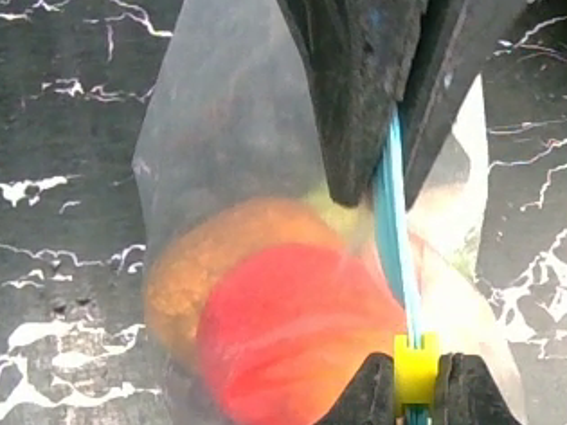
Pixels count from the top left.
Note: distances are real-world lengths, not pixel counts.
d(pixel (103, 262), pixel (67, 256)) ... 0.015 m
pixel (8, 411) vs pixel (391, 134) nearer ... pixel (391, 134)
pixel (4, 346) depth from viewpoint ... 0.370 m
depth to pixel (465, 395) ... 0.116 m
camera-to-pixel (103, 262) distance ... 0.376 m
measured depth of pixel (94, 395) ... 0.366 m
